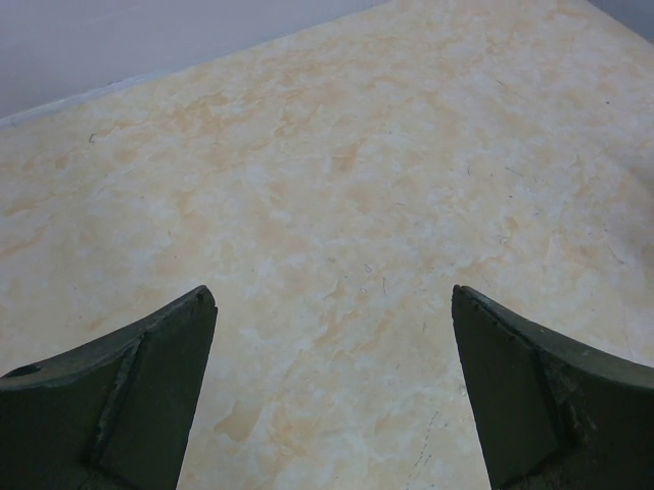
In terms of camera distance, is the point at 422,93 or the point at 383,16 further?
the point at 383,16

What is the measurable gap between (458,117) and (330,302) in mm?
309

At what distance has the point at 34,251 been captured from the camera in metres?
0.41

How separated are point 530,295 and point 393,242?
0.15 meters

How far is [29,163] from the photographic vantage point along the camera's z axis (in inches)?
18.51

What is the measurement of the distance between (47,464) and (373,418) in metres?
0.31

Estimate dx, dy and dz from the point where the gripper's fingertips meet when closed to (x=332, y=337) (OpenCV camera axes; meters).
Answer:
(-0.001, 0.068, 0.230)

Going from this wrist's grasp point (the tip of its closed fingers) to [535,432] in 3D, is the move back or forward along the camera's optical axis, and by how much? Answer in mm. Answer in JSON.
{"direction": "back", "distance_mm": 61}

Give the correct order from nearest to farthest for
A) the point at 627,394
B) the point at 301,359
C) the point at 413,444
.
the point at 627,394 < the point at 413,444 < the point at 301,359

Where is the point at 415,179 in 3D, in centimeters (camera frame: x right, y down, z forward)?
(9.8, -7.9, 47.3)

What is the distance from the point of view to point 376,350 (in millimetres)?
374

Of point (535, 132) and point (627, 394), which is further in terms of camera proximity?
point (535, 132)

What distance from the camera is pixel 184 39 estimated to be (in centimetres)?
53.5

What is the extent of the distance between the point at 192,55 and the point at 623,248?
59.6 cm

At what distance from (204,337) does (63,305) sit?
0.34m

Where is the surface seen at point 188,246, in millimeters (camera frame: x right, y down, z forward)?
(-152, 1, 422)

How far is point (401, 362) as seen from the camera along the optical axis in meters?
0.37

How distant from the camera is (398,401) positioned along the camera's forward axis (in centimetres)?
35.3

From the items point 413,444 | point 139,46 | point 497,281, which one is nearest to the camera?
point 413,444

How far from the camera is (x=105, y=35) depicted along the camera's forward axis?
483 millimetres

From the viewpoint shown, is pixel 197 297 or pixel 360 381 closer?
pixel 197 297

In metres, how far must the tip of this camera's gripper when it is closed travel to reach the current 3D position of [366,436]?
0.24

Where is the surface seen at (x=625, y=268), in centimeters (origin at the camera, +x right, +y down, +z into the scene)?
(31.4, 2.5, 42.2)

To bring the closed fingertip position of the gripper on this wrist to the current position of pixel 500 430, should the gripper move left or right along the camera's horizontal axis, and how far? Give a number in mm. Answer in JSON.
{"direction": "right", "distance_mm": 44}

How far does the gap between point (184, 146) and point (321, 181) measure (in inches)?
6.95

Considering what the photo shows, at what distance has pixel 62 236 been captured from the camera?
0.42 m

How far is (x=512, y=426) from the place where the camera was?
0.325ft
